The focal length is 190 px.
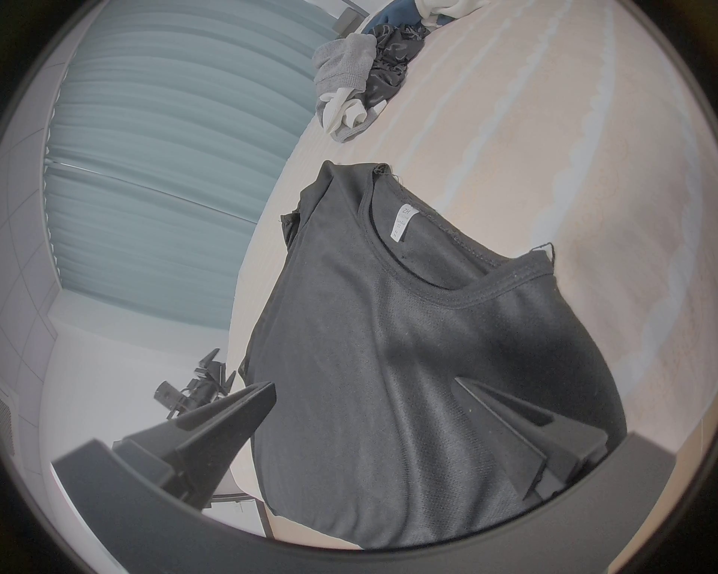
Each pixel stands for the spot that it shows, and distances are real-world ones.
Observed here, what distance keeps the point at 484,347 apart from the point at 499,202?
3.43 inches

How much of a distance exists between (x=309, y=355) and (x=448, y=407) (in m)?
0.172

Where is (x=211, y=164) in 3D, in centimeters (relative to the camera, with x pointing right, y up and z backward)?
(-107.3, 89.7, -105.2)

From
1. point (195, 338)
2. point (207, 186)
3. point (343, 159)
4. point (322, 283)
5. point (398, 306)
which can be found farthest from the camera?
point (195, 338)

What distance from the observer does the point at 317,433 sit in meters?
0.176

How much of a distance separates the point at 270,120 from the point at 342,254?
1.488m

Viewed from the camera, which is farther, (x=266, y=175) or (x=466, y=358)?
(x=266, y=175)

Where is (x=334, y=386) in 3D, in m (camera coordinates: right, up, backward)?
(-0.024, -0.096, -0.175)

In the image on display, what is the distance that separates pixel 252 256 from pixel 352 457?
0.997m

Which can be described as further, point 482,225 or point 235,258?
point 235,258

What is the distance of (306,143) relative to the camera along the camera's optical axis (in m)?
0.661

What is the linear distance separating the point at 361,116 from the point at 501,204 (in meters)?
0.270

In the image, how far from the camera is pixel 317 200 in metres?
0.304

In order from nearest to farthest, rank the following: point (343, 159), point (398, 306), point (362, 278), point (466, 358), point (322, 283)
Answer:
point (466, 358)
point (398, 306)
point (362, 278)
point (322, 283)
point (343, 159)

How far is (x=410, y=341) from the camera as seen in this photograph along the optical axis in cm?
12.3

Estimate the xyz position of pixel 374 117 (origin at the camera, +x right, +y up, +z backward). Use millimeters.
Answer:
(25, 269, -245)

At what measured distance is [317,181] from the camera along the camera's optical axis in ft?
1.015

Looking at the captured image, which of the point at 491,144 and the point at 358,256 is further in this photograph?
the point at 358,256

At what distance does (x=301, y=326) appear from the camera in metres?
0.253

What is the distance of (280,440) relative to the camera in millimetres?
242

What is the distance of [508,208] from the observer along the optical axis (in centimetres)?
9.3

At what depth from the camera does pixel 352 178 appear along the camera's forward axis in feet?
0.747

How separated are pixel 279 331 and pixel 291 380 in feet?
0.321
